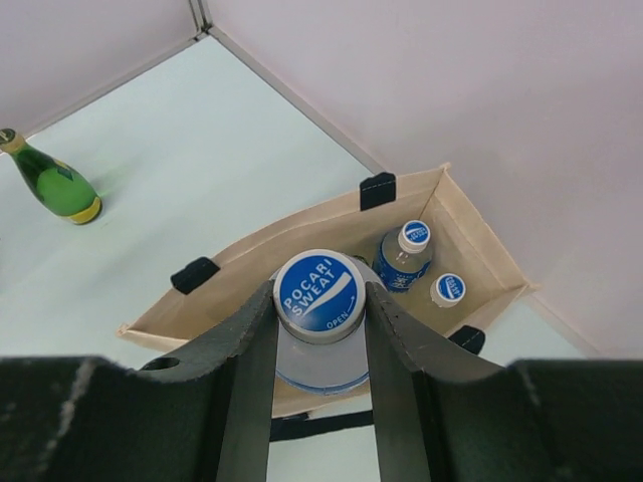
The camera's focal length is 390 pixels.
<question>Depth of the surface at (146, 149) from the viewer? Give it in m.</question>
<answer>0.689 metres.</answer>
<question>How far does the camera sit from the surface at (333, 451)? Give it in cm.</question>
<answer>50.3 centimetres.</answer>
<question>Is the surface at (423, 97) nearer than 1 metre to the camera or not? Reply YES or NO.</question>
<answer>YES.</answer>
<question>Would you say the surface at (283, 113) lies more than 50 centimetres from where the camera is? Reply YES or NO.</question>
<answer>YES.</answer>
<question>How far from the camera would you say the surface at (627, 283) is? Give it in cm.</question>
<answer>44.8 centimetres.</answer>
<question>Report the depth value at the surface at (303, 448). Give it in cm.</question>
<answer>50.4 centimetres.</answer>
